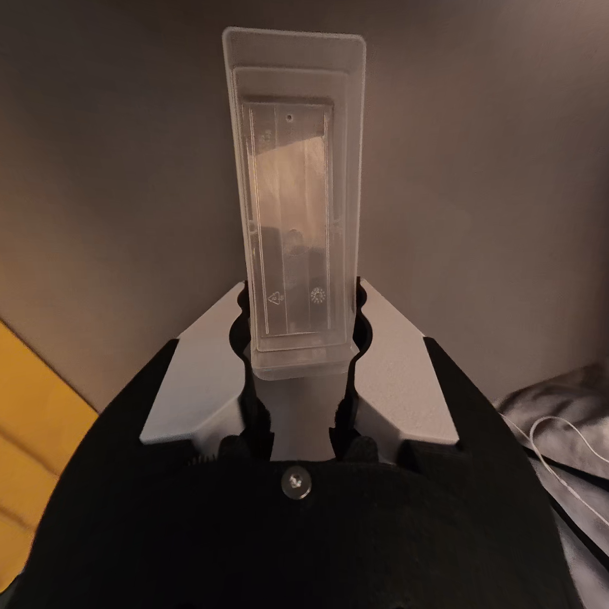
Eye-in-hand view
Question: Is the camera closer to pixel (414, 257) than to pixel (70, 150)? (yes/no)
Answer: no

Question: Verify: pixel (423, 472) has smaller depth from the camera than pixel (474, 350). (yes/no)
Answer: yes

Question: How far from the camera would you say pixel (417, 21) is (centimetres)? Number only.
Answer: 13.0

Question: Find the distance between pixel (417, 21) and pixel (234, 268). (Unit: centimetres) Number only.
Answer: 16.3

